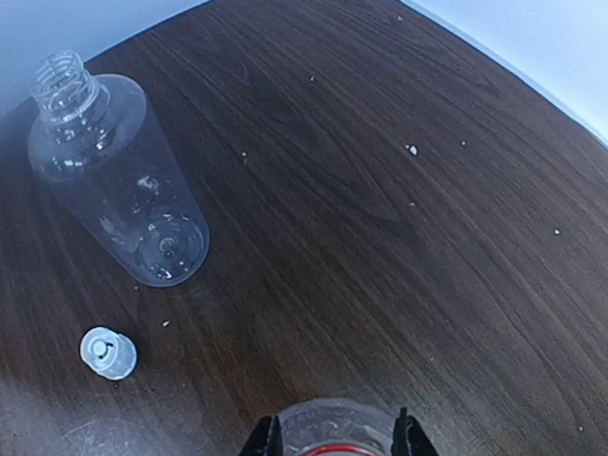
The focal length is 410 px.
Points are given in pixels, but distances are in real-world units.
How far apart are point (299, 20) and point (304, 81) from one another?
0.387ft

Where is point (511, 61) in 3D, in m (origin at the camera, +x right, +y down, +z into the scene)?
(0.233, -0.189, 0.390)

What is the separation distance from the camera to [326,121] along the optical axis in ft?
1.147

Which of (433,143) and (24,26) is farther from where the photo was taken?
(24,26)

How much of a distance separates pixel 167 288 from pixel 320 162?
0.155 metres

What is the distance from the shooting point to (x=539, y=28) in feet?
1.120

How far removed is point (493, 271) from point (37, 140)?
0.296m

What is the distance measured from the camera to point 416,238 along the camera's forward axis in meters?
0.288

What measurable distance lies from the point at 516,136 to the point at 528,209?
0.267ft

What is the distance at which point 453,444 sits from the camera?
0.215 meters

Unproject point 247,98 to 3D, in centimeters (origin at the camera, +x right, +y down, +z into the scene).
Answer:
(-5.4, -12.3, 37.1)

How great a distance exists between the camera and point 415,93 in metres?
0.363

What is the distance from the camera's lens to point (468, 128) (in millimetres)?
339

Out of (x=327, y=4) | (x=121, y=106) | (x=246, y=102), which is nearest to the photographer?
(x=121, y=106)

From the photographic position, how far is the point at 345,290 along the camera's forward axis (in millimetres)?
271

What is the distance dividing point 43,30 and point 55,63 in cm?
37.8

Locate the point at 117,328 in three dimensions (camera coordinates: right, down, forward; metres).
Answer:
(-0.134, 0.072, 0.265)

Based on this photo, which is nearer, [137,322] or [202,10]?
[137,322]

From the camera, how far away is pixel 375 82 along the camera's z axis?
37.3 centimetres

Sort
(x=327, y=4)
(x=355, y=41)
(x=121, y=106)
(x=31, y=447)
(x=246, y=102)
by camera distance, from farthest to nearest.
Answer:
(x=327, y=4) > (x=355, y=41) > (x=246, y=102) > (x=31, y=447) > (x=121, y=106)

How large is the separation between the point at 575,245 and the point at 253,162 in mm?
273

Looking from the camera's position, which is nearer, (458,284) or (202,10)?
(458,284)

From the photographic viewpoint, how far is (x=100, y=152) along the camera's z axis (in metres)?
0.168
